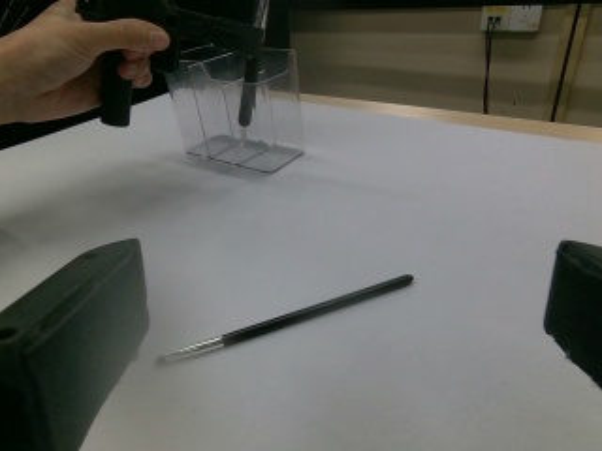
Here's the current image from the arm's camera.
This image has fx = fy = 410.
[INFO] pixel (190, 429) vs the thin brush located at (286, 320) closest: pixel (190, 429)
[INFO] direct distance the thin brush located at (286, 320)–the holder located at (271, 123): 8.1 inches
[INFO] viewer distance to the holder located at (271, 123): 14.5 inches
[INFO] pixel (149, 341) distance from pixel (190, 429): 2.5 inches
